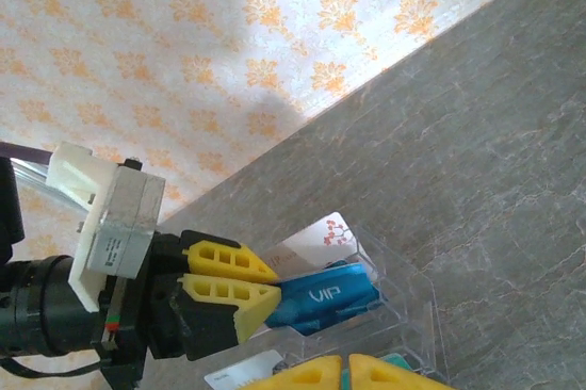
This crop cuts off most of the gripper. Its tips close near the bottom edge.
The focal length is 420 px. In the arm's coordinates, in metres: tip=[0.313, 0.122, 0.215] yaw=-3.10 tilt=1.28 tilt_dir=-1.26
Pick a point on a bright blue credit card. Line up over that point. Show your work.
Bright blue credit card: pixel (325, 299)
Where the gripper would land: below the image
Offset right in the image: about -0.116 m
Offset up in the image: about 0.112 m
Image right, in the arm's axes = (cos(yaw), sin(yaw)) = (cos(-3.10), sin(-3.10)) = (-0.999, -0.042)
Image up, in the arm's axes = (-sin(yaw), cos(yaw)) = (0.042, -0.999)
Move = offset right * image right + offset up * image up = -0.116 * (-0.999, -0.042) + 0.112 * (0.042, -0.999) = (0.121, -0.107) m
Target = tip + move = (0.313, 0.122) + (0.121, -0.107) = (0.434, 0.015) m
Length of the move = sqrt(0.121^2 + (-0.107)^2) = 0.162 m
Lined up before moving (within 0.02 m)? 0.162 >= 0.02, so no
